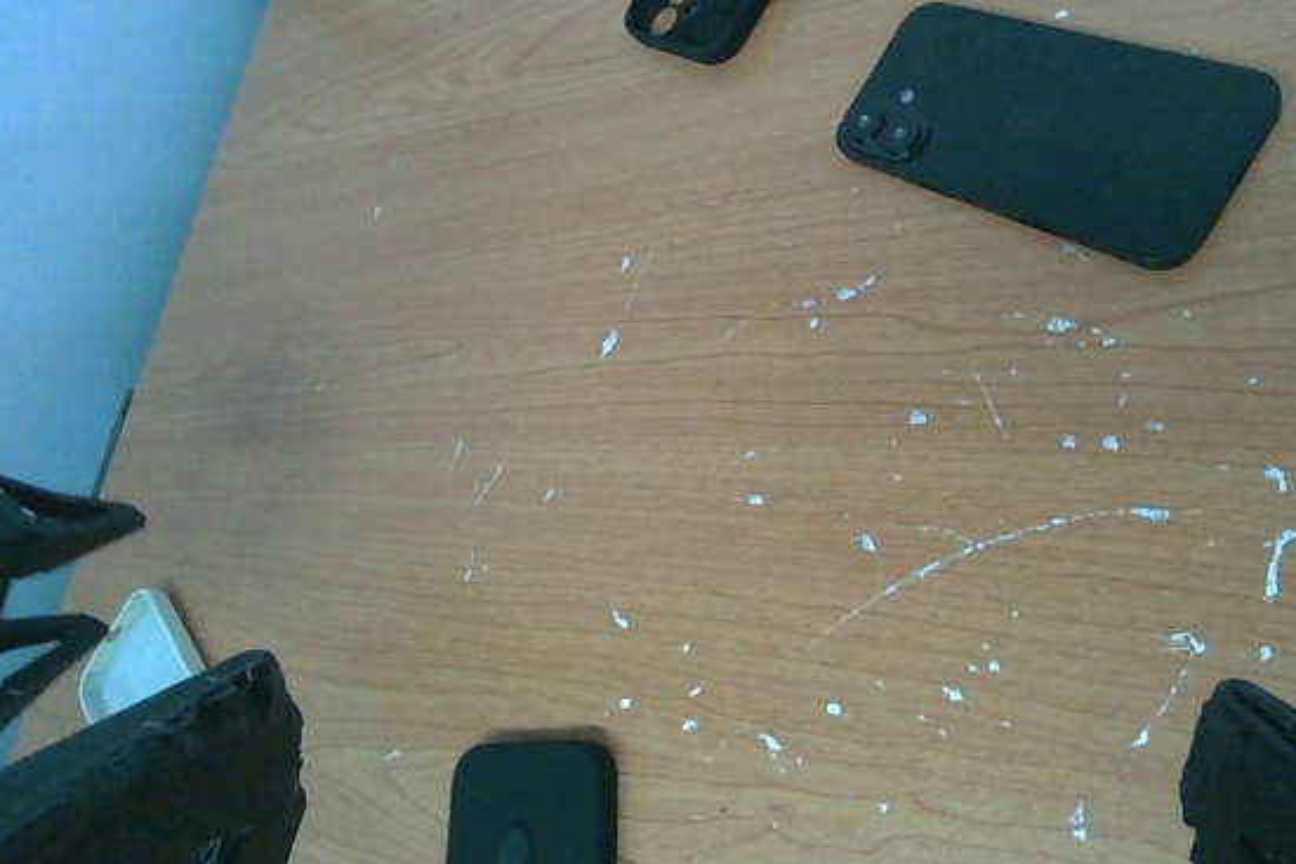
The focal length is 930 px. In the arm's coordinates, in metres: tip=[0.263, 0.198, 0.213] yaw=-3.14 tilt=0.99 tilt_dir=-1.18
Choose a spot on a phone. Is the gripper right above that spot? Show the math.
Phone: pixel (1115, 147)
Where the gripper would land: (1123, 752)
Offset right in the image ≈ 0.030 m
Offset up in the image ≈ 0.188 m
Image right, in the arm's axes = (cos(yaw), sin(yaw)) = (cos(-3.14), sin(-3.14)) = (-1.000, -0.002)
Image up, in the arm's axes = (-sin(yaw), cos(yaw)) = (0.002, -1.000)
Move = offset right · image right + offset up · image up = 0.030 · (-1.000, -0.002) + 0.188 · (0.002, -1.000) = (-0.030, -0.188) m
New position = tip + move = (0.263, 0.198) + (-0.030, -0.188) = (0.233, 0.010) m
Distance to move = √((-0.030)² + (-0.188)²) = 0.190 m
Lined up (within 0.02 m)? 0.190 ≥ 0.02, so no
